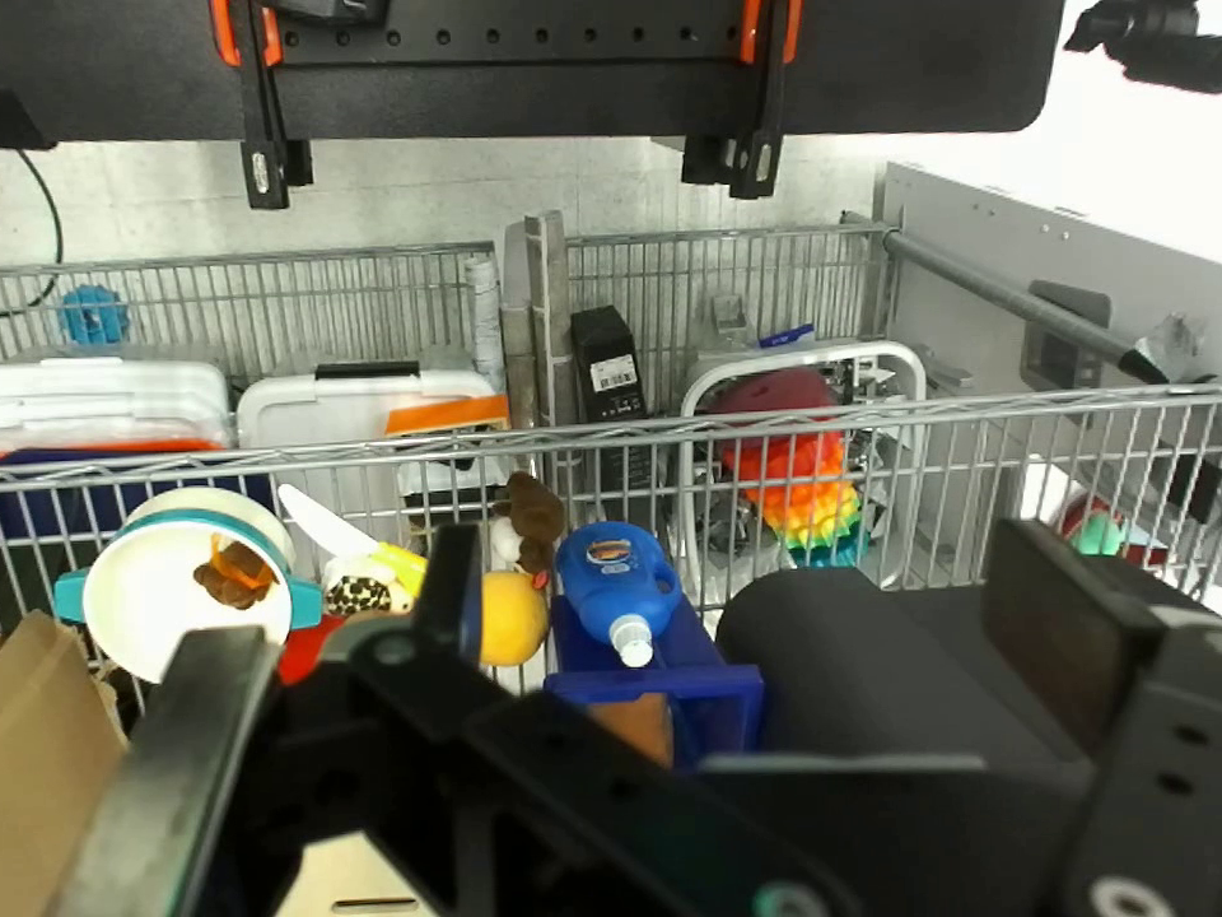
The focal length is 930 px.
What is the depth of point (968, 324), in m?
1.07
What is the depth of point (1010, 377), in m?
0.99
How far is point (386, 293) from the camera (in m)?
1.22
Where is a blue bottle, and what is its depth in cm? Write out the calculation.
Location: (620, 583)
Endpoints: (577, 615), (670, 566)
Size in the image = √((670 − 577)² + (615 − 566)²) = 105 px
True size ≈ 7.1 cm
Depth = focal length × true size ÷ size in the image = 930 × 7.1 ÷ 105 = 62.9 cm
